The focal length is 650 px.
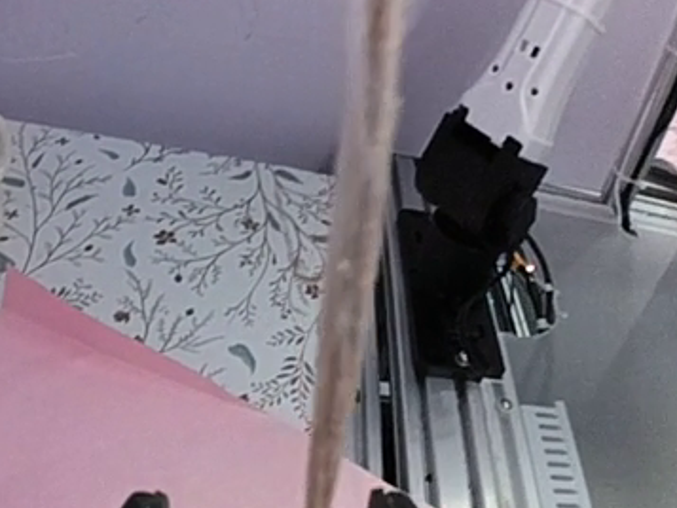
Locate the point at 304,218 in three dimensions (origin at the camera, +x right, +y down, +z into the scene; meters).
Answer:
(-0.031, -0.031, 0.577)

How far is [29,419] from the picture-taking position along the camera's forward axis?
1.142 ft

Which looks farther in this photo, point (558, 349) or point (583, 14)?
point (558, 349)

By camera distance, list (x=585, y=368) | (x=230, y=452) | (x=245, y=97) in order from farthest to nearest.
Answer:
(x=245, y=97) > (x=585, y=368) > (x=230, y=452)

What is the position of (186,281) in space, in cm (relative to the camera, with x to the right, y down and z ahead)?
(-11.4, 2.2, 48.0)

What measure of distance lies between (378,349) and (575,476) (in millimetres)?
169

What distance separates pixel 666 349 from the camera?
535 mm

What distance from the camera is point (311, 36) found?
2.038 ft

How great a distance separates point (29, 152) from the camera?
0.564 m

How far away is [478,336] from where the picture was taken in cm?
48.7

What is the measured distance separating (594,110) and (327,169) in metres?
0.306

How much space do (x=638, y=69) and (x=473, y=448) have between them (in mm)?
457

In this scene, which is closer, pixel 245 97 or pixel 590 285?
pixel 590 285

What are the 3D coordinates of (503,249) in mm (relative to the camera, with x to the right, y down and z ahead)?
(120, -2, 463)

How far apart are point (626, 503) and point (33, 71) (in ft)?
2.279

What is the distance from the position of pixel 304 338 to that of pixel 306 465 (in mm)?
111

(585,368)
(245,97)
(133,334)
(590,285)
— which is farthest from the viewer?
(245,97)

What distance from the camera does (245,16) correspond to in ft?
1.990

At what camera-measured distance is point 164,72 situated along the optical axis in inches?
25.25

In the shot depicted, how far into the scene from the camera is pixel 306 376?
43.5 cm

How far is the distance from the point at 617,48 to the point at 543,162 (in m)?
0.285

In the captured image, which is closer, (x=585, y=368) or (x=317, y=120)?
(x=585, y=368)

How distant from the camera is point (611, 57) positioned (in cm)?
62.6
